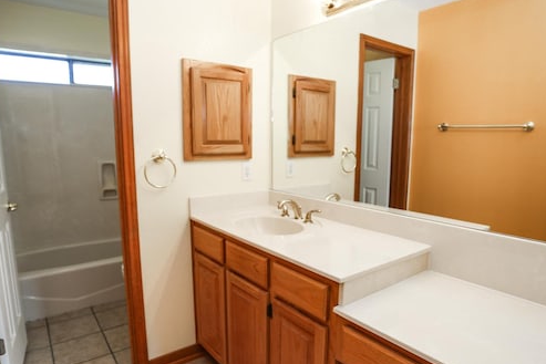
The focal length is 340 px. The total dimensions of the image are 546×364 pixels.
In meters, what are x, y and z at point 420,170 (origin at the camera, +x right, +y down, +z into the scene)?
(0.65, -0.05, 1.50)

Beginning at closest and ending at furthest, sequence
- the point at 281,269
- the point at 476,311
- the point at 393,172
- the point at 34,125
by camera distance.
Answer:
1. the point at 476,311
2. the point at 281,269
3. the point at 393,172
4. the point at 34,125

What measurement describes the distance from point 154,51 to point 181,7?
29 cm

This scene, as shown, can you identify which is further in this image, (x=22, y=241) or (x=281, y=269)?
(x=22, y=241)

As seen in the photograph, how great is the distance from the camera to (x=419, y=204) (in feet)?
4.87

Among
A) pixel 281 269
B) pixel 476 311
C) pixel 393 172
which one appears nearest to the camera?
pixel 476 311

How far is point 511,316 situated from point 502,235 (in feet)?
0.99

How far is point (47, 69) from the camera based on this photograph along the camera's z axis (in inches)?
118

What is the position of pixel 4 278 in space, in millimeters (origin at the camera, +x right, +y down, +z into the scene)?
(-1374, 496, 1732)

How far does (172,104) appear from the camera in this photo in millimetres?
1862

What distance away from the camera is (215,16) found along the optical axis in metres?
1.97

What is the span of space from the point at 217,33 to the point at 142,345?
181cm

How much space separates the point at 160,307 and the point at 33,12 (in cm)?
258

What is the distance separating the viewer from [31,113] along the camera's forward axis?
9.66ft

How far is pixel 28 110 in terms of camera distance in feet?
9.62

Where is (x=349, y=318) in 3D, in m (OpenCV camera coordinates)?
(0.24, 0.42, 1.03)

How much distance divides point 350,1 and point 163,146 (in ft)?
3.94

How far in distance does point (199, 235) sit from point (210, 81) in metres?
0.87

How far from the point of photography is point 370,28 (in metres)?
1.66

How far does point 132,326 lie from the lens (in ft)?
6.08

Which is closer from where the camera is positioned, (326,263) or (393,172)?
(326,263)

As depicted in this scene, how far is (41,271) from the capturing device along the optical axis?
2543 millimetres

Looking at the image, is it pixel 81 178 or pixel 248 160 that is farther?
pixel 81 178
